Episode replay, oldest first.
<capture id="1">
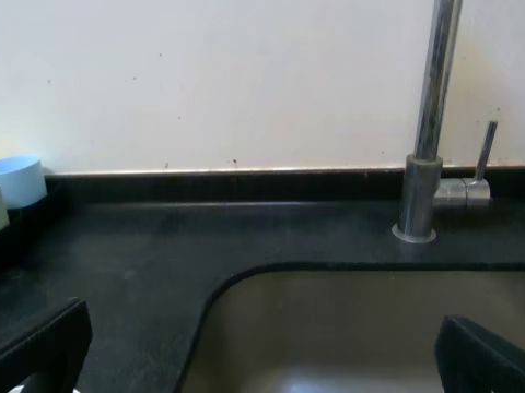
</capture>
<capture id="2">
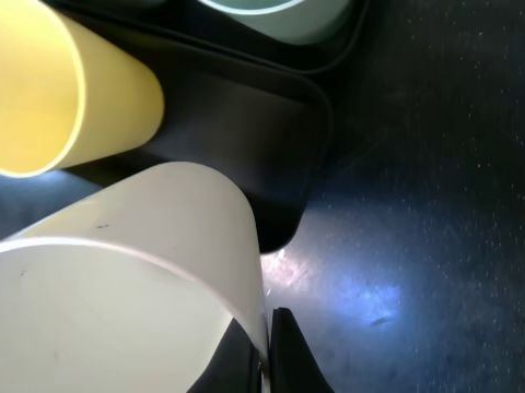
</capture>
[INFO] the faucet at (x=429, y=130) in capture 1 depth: 14.6 in
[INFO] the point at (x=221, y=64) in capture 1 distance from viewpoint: 17.8 in
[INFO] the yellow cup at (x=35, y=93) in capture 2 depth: 7.0 in
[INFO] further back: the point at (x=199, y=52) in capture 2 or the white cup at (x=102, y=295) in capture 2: the point at (x=199, y=52) in capture 2
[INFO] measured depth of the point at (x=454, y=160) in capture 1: 19.2 in
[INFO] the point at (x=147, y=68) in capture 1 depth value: 18.2 in
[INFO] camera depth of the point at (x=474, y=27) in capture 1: 16.5 in
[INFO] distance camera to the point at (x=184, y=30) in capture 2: 8.3 in
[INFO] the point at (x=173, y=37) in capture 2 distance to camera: 8.4 in
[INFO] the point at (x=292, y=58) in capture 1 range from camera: 17.5 in
